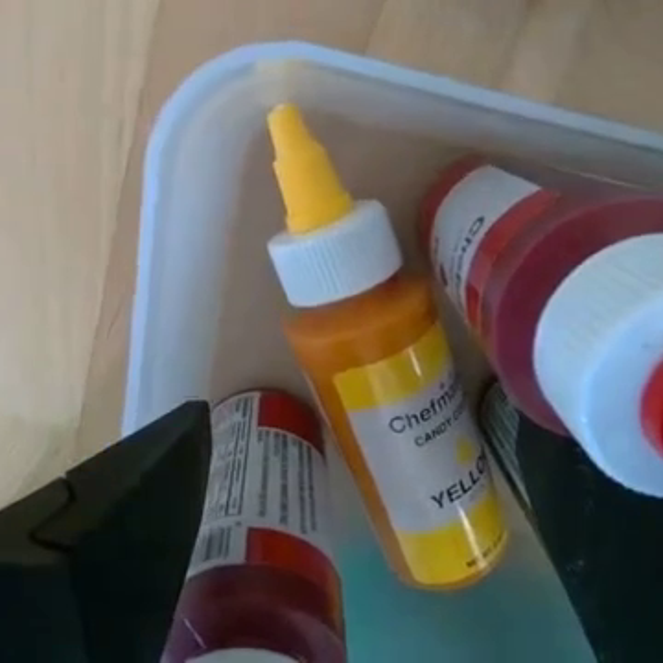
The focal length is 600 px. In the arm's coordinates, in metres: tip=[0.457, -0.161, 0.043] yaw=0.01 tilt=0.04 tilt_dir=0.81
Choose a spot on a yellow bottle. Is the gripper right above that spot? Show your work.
Yellow bottle: pixel (396, 396)
Where the gripper would land: (363, 391)
Gap right in the image: about 0.007 m
Gap up in the image: about -0.001 m
Image right, in the arm's axes = (cos(yaw), sin(yaw)) = (cos(0.01), sin(0.01)) = (1.000, 0.010)
Image up, in the arm's axes = (-sin(yaw), cos(yaw)) = (-0.010, 1.000)
Move = gap right * image right + gap up * image up = 0.007 * (1.000, 0.010) + (-0.001) * (-0.010, 1.000) = (0.007, -0.001) m
Target = tip + move = (0.457, -0.161) + (0.007, -0.001) = (0.464, -0.162) m
Length of the move = sqrt(0.007^2 + (-0.001)^2) = 0.007 m
Lined up (within 0.02 m)? 0.007 < 0.02, so yes
